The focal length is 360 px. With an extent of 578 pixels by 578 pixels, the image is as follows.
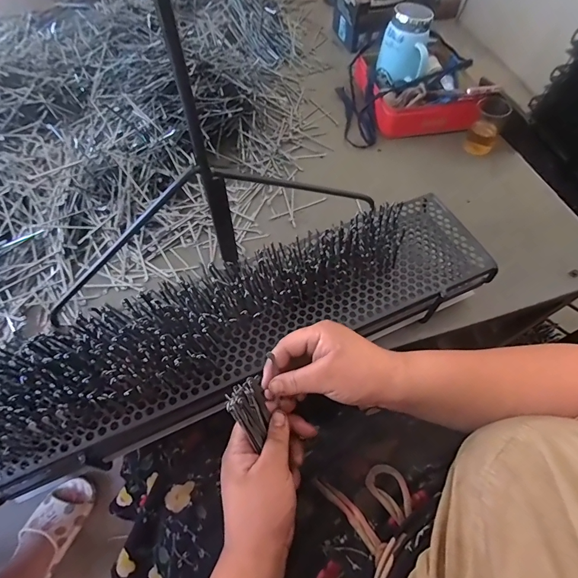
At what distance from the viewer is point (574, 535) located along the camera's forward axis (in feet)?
0.63

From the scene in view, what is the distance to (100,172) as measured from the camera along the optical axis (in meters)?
0.58

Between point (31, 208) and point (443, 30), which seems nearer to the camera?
point (31, 208)

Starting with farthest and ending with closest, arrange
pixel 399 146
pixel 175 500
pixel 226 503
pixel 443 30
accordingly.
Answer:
pixel 443 30 → pixel 399 146 → pixel 175 500 → pixel 226 503

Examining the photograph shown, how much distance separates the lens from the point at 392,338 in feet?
1.66

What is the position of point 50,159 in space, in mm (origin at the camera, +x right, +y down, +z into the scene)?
(-385, -208, 586)

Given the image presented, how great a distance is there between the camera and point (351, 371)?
320mm

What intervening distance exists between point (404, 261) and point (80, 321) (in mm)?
383

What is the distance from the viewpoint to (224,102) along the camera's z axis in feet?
2.11

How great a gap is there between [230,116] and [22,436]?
55.7cm

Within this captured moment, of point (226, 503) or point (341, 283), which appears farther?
point (341, 283)

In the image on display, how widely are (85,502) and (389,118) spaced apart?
103.5 centimetres

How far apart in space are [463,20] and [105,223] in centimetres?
217.5

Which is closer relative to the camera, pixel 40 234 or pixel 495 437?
pixel 495 437

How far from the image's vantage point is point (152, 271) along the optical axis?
0.55 meters

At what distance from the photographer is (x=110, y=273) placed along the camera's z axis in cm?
54.6

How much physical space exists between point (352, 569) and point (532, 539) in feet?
0.47

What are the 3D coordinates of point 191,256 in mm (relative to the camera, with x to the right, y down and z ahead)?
(-150, -50, 561)

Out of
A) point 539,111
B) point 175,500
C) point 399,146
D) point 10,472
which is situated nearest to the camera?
point 10,472

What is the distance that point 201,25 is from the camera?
0.83 meters

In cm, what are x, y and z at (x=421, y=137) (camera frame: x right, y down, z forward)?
(26.7, -30.4, 72.4)

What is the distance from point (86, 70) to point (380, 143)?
627 millimetres

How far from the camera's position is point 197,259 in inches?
21.96
